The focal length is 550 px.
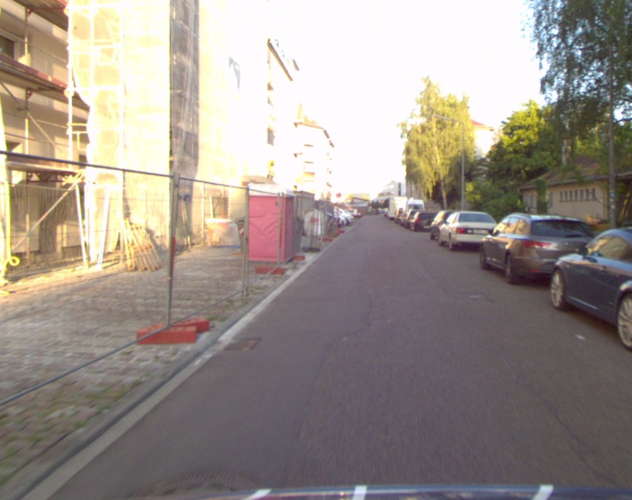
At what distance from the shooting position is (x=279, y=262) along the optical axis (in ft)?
44.4

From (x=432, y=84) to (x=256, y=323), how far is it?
187ft

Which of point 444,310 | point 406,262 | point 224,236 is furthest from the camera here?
point 224,236

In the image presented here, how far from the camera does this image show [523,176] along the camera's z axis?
5485 cm

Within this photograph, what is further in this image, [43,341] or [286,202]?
[286,202]

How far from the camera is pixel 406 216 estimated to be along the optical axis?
48.0 meters

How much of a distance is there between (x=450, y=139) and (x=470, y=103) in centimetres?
709

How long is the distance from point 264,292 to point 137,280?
134 inches

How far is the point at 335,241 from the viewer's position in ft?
89.3

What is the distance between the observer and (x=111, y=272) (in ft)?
46.2

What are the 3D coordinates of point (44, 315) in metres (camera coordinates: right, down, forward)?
(-4.10, 0.98, 8.90)

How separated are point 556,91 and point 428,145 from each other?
43.2 m

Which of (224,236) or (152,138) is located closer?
(152,138)

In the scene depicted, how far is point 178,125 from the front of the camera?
83.3 feet

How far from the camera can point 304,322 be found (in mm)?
8463

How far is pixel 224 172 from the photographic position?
32.4 meters

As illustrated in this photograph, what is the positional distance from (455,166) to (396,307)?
52970 millimetres

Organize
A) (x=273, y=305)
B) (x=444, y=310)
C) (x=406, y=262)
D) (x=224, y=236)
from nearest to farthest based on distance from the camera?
1. (x=444, y=310)
2. (x=273, y=305)
3. (x=406, y=262)
4. (x=224, y=236)

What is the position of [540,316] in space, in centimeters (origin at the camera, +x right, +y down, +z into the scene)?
(347, 100, 821)

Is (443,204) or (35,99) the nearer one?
(35,99)

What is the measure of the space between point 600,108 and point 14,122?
1704cm

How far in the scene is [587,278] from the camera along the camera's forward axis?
6.76m

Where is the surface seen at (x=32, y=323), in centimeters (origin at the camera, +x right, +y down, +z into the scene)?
(-403, 103, 840)
